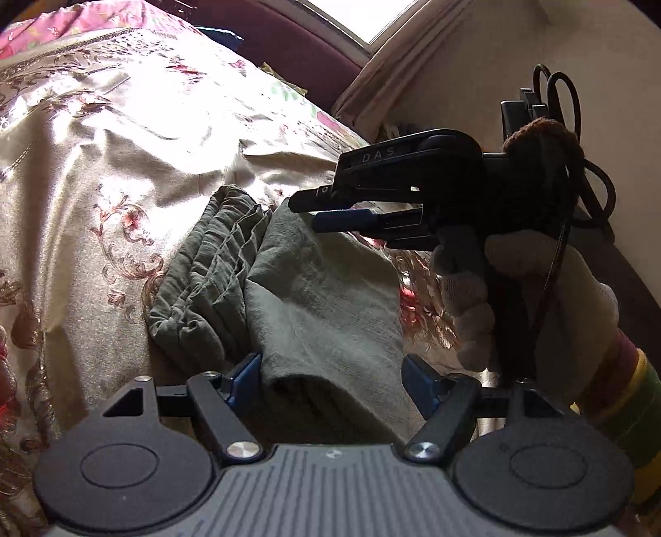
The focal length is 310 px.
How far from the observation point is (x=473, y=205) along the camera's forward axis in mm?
159

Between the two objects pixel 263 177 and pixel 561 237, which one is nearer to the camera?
pixel 561 237

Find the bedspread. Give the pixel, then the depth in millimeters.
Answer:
(103, 165), 179 millimeters

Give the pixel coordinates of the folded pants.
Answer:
(314,289)

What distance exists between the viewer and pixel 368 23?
1660 mm

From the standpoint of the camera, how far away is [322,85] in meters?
1.727

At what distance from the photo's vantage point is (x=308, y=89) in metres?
1.726

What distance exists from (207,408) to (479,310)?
0.135 meters

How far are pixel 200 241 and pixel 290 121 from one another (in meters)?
0.544

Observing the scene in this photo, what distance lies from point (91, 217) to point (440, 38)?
2.361 meters

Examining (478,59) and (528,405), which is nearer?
(528,405)

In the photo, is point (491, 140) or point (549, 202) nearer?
point (549, 202)

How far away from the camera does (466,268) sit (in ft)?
0.529

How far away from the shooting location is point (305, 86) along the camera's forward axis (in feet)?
5.617

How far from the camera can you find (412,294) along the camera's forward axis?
44.6 centimetres

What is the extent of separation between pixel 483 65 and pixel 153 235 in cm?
257.2

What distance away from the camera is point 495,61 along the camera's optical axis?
1.648m

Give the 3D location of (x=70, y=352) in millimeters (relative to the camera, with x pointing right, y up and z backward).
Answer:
(-133, -33, -112)

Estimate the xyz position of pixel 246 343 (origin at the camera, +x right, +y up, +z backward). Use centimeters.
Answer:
(-4.9, -3.2, -17.0)
